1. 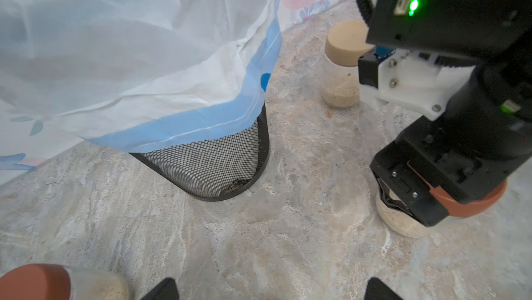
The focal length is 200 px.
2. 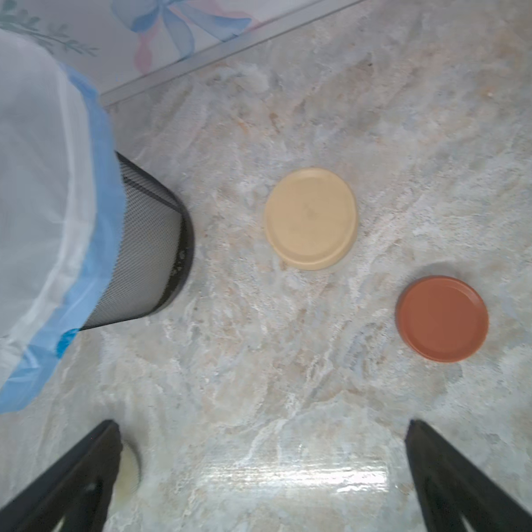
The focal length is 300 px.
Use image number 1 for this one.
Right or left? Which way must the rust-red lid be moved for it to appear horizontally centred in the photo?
right

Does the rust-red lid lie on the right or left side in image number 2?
right

